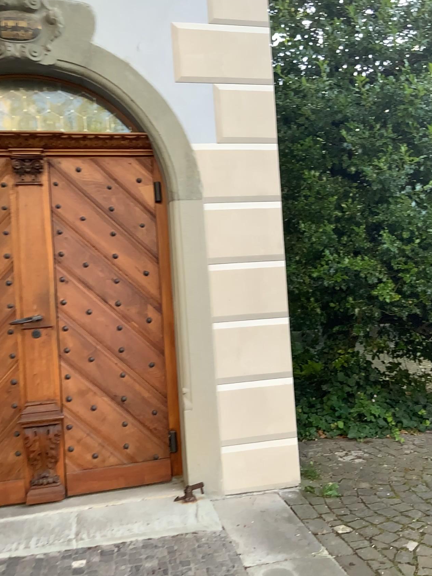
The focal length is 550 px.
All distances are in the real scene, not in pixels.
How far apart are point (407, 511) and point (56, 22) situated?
3404 millimetres

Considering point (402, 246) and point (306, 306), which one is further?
point (306, 306)

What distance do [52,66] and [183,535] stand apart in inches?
106

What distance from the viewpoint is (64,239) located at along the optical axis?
11.0 feet

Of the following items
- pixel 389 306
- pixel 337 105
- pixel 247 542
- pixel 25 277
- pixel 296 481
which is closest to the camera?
pixel 247 542

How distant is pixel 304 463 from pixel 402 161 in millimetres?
2264

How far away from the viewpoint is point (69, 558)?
2.69m

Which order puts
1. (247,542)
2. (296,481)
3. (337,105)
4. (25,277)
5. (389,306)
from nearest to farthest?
(247,542), (25,277), (296,481), (337,105), (389,306)

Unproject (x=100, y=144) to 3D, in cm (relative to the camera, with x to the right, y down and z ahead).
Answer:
(-71, -88, 336)

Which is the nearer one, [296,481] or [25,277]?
[25,277]

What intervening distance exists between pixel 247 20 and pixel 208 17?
25cm

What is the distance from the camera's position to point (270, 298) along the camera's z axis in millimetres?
3449

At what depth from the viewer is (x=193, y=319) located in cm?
334

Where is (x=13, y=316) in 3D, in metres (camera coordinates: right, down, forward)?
(-1.18, 0.16, 3.23)

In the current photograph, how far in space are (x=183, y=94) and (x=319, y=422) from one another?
2.88 m

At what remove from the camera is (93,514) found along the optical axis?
3.11 metres

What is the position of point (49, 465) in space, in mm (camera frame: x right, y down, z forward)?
(-980, 1045, 3301)

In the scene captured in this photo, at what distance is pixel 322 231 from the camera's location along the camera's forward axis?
426 cm

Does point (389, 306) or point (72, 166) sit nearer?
point (72, 166)

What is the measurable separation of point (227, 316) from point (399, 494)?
1.46 m

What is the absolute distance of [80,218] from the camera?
3.38m

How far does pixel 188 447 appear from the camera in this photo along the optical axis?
331cm

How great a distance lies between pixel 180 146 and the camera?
3.34 m
